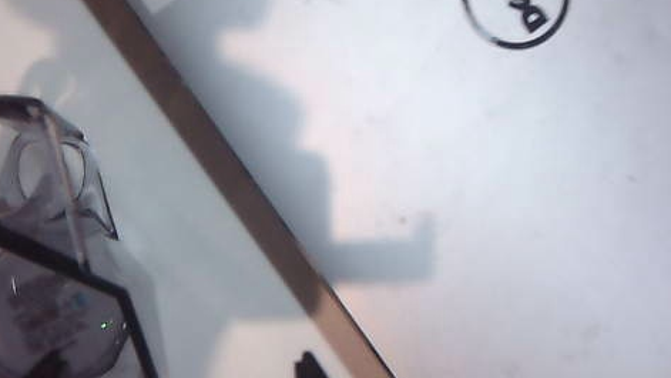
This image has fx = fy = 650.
With the gripper at the image centre, which of its sides is less likely to bump the laptop near (465, 113), right or left?
left
If you stood in front of the camera facing into its lens, which hand would be on the side of the laptop near (465, 113): right or left?
left
